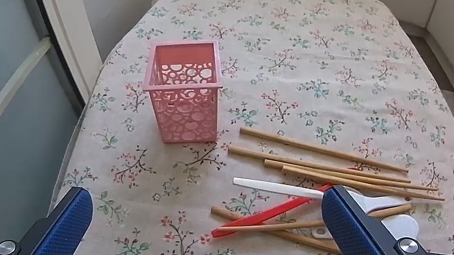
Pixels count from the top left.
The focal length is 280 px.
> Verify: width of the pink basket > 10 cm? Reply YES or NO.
NO
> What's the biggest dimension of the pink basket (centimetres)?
Approximately 12.0 cm.
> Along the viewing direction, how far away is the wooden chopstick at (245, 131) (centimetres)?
About 34.8 cm from the camera.
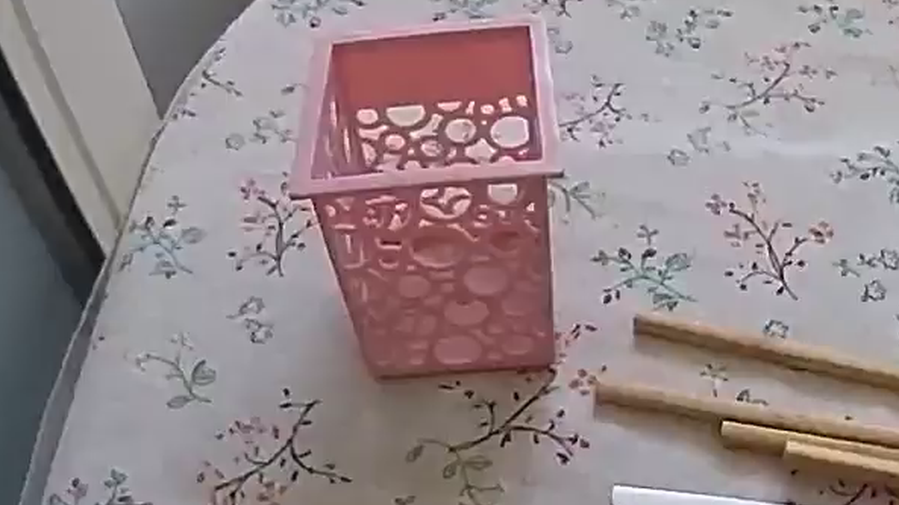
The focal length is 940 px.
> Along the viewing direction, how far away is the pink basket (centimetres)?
About 33.5 cm from the camera.
